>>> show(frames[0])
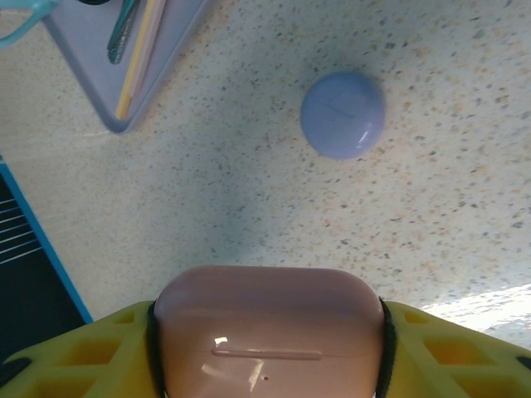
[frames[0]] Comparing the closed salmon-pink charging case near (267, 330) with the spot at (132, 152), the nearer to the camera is the closed salmon-pink charging case near (267, 330).
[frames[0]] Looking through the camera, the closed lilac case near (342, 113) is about 0.177 m away.
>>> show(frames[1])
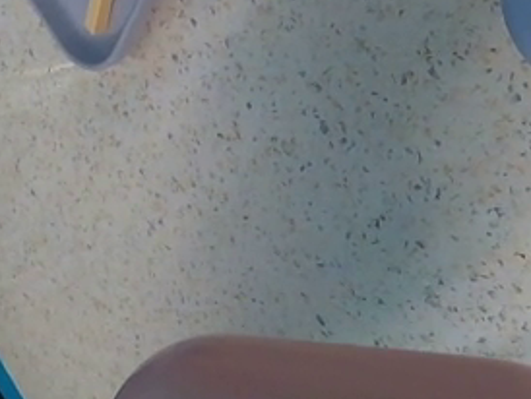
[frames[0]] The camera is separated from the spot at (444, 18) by 0.155 m.
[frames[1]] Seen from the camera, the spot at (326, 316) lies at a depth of 0.309 m.
